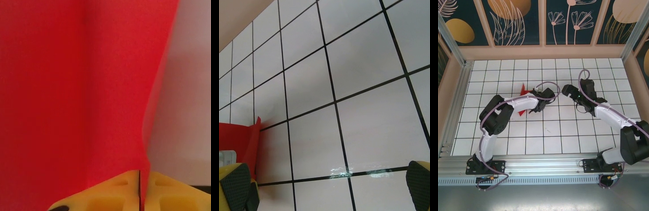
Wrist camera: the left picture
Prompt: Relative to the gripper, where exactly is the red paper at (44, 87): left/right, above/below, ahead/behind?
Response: Left 1.8 in / up 1.2 in / forward 1.1 in

